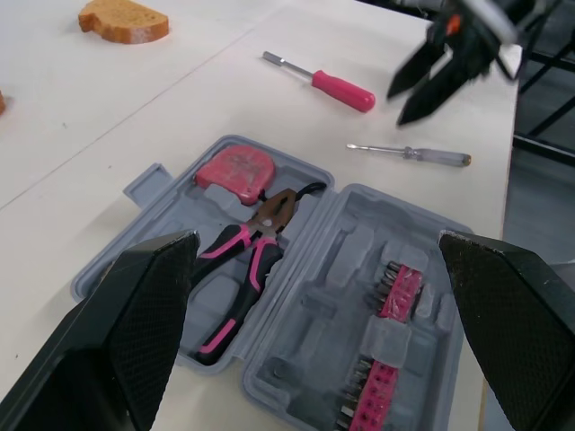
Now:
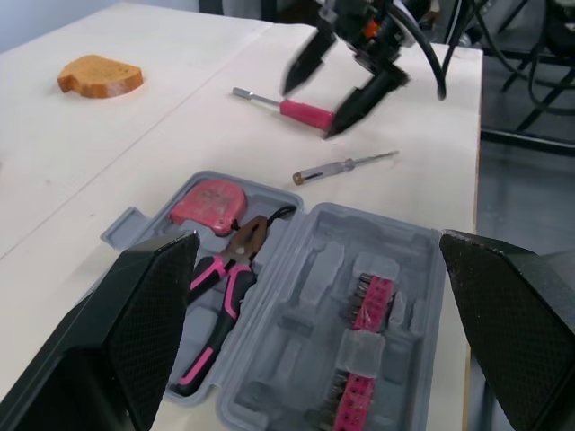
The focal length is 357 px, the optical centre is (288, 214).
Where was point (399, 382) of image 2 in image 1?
[420, 375]
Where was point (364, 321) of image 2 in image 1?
[391, 310]
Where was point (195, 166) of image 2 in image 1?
[223, 129]
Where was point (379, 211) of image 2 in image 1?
[409, 199]
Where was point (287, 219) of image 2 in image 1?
[317, 196]
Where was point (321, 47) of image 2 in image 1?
moved
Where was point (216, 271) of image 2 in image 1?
[241, 241]
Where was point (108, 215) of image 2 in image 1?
[128, 168]
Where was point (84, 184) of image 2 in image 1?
[103, 133]
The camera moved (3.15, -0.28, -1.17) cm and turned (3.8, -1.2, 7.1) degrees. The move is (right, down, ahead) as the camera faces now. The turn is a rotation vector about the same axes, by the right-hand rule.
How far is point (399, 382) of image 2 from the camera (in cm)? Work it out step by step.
In image 1: (420, 375)
Lens distortion: small
With the camera's turn undone = (420, 375) rotated by (-3.8, 1.2, -7.1) degrees = (454, 387)
Parallax in x = 454 - 399 = 55 px
Pixels from centre = 454 - 288 = 166 px
Depth = (focal length · move right - pixels from centre · move ahead) / parallax = (357 · 3.15 - 166 · (-1.17)) / 55 = (1124.55 - (-194.22)) / 55 = 1318.77 / 55 = 24.0 cm
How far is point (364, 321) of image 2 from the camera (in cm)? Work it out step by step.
In image 1: (391, 310)
Lens distortion: small
With the camera's turn undone = (391, 310) rotated by (-3.8, 1.2, -7.1) degrees = (414, 322)
Parallax in x = 414 - 364 = 50 px
Pixels from centre = 414 - 288 = 126 px
Depth = (focal length · move right - pixels from centre · move ahead) / parallax = (357 · 3.15 - 126 · (-1.17)) / 50 = (1124.55 - (-147.42)) / 50 = 1271.97 / 50 = 25.4 cm
